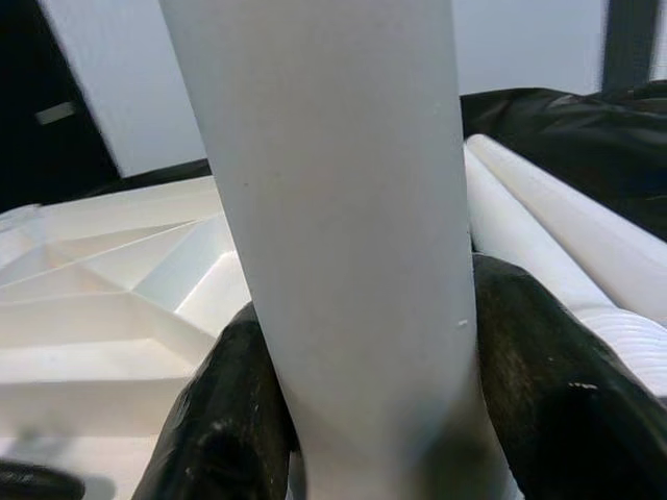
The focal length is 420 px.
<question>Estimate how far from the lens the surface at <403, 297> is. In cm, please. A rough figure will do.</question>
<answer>6</answer>
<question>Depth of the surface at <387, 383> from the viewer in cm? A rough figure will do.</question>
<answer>6</answer>
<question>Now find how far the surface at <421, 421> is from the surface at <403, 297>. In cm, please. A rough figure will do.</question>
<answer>2</answer>
